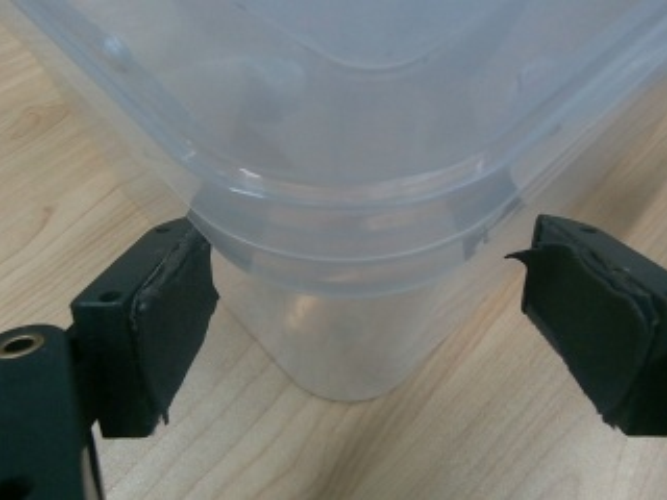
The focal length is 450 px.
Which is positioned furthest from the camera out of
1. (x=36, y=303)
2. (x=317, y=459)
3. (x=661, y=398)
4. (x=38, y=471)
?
(x=36, y=303)

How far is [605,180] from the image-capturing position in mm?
207

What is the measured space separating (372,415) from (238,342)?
55 millimetres

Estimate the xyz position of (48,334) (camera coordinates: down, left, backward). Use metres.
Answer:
(0.013, 0.044, -0.070)

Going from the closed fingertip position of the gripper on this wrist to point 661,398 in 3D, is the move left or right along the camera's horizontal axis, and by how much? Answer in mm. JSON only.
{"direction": "right", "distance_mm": 43}

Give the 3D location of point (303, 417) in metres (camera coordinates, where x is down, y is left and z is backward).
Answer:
(0.057, 0.010, -0.153)

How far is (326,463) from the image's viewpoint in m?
0.14

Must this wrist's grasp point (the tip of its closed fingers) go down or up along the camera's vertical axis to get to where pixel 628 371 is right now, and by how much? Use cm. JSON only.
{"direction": "down", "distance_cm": 1.8}

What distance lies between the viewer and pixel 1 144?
235mm

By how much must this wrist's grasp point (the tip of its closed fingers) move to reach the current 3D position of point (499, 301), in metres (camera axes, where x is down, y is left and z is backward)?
(0.018, -0.053, -0.063)

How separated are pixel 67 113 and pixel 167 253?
0.21 m

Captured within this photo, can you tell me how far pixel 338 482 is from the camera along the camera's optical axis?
142 mm

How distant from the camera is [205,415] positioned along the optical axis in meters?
0.15

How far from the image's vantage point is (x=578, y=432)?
0.15 meters

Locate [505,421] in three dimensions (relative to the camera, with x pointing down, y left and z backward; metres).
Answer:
(0.058, -0.058, -0.150)

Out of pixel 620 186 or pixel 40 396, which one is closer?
pixel 40 396

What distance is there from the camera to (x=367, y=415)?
0.501ft

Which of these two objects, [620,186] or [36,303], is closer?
[36,303]

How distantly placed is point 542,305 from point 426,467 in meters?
0.08

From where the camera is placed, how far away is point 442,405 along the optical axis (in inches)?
6.06

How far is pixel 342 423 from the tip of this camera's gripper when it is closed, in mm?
70

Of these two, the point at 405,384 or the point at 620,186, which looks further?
the point at 620,186

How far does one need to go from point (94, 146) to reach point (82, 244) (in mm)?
62

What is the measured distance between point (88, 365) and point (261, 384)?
95mm

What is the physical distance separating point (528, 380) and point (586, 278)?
8.6cm

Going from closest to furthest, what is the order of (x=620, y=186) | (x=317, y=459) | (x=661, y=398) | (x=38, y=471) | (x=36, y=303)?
(x=38, y=471) < (x=661, y=398) < (x=317, y=459) < (x=36, y=303) < (x=620, y=186)

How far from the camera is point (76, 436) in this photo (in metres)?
0.05
